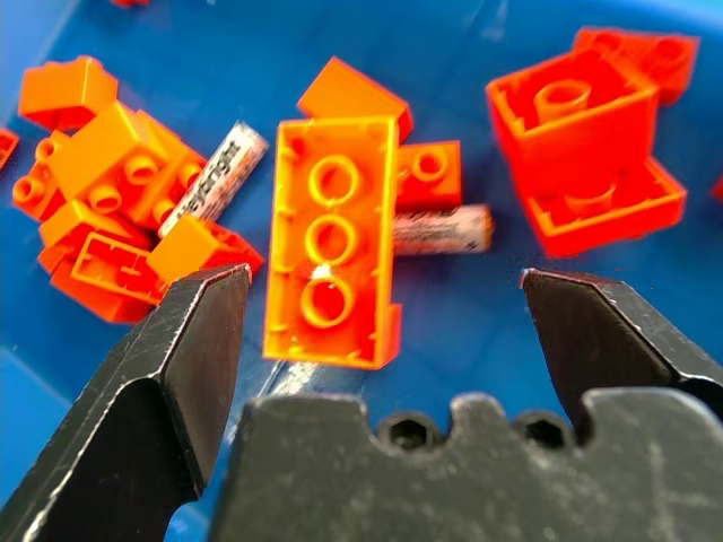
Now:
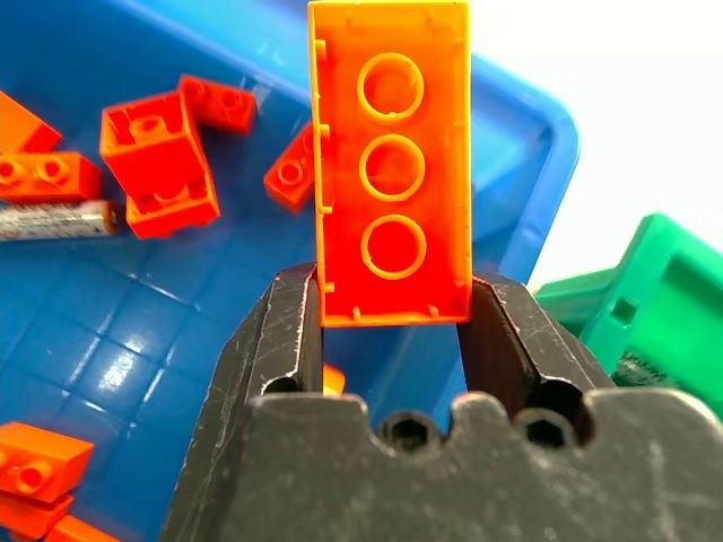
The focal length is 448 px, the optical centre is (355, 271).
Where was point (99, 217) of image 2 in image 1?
[480, 227]
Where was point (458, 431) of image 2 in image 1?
on the gripper
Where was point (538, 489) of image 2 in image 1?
on the gripper
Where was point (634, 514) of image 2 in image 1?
on the gripper
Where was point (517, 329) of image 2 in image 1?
on the gripper
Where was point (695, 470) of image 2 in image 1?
on the gripper
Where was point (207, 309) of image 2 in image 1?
hidden
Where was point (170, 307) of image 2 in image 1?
hidden
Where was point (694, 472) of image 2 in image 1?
on the gripper
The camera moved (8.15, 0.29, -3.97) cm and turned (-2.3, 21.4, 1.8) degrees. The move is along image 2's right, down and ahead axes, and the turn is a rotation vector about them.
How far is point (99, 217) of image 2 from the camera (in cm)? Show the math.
Same point in image 1: (480, 227)
Lens distortion: small
Corrected for the turn = (480, 227) rotated by (2.3, -21.4, -1.8) degrees = (308, 209)
Disparity in x = 308 - 99 = 209 px
Pixels from centre = 308 - 355 = -47 px
Depth = (focal length * move right - pixels from centre * move ahead) / disparity = (448 * 8.15 - (-47) * (-3.97)) / 209 = (3651.2 - 186.59) / 209 = 3464.61 / 209 = 16.6 cm
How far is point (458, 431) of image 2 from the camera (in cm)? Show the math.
Same point in image 1: it moves with the camera, so can't triangulate
Depth by eye ~ 4.9 cm
